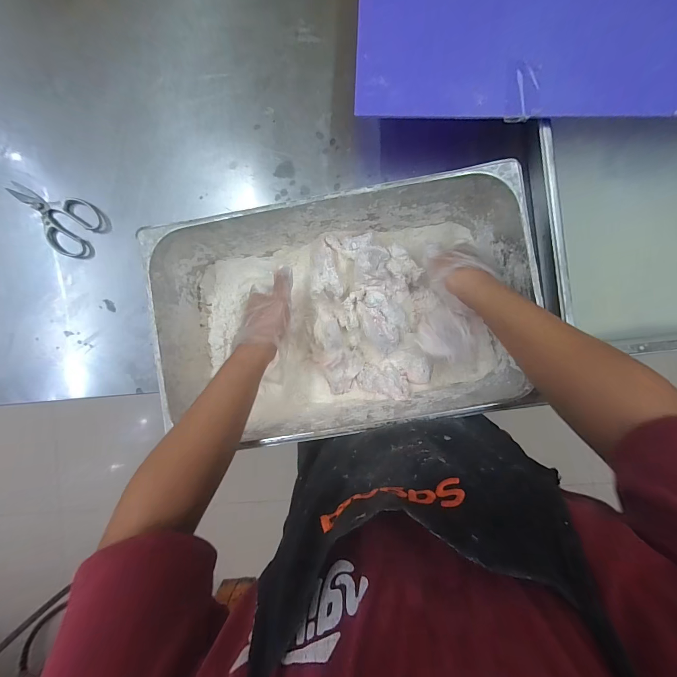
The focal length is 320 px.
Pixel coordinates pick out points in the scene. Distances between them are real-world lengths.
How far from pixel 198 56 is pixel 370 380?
0.67 meters

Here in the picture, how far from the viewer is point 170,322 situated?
1.525 feet

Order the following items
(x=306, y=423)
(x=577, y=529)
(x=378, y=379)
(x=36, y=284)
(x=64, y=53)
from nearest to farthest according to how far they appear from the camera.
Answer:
(x=577, y=529)
(x=306, y=423)
(x=378, y=379)
(x=64, y=53)
(x=36, y=284)

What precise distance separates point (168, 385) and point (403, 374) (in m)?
0.35

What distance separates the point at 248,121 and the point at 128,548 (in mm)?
667

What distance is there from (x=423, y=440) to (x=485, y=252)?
337mm

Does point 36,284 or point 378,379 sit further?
point 36,284

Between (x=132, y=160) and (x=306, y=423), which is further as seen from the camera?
(x=132, y=160)

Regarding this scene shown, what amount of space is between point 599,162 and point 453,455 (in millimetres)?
576

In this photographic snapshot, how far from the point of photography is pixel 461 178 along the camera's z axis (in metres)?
0.42

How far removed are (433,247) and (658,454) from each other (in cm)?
33.7

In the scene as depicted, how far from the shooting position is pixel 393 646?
0.541 ft

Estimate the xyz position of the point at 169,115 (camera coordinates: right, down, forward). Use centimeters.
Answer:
(-31.6, -41.6, 59.1)

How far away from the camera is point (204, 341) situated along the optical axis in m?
0.54

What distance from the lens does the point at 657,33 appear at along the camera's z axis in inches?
21.51

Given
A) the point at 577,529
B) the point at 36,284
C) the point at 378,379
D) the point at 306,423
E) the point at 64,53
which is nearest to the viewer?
the point at 577,529

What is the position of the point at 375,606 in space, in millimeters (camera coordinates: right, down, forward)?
(21, 156, 185)

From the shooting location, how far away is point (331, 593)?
20.0 cm

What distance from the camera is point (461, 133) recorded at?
0.56 m

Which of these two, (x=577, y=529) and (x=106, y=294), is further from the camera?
(x=106, y=294)

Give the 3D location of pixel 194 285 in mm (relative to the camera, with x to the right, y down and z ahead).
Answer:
(-246, -91, 540)

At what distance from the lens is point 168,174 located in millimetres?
594

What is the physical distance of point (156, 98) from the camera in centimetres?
58.8
